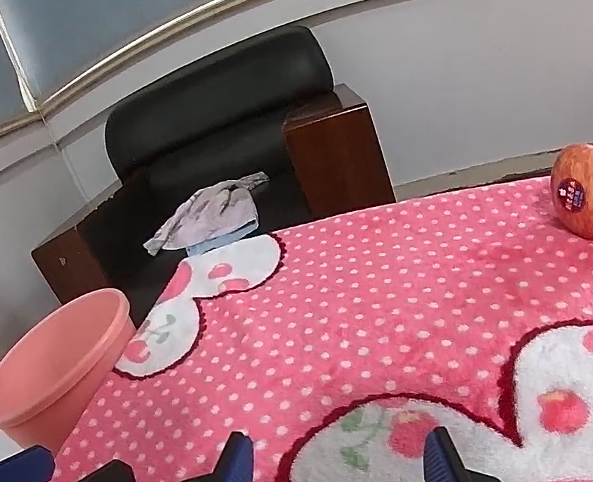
Quick one: depth of pixel x=309, y=186 (feet)?
3.0

What's the z-distance of pixel x=389, y=76 from the camera (feet)?
4.9

i need the depth for pixel x=145, y=381
Give it in feet.
1.1

Distance of pixel x=522, y=113 from the lens (feet)?
4.9

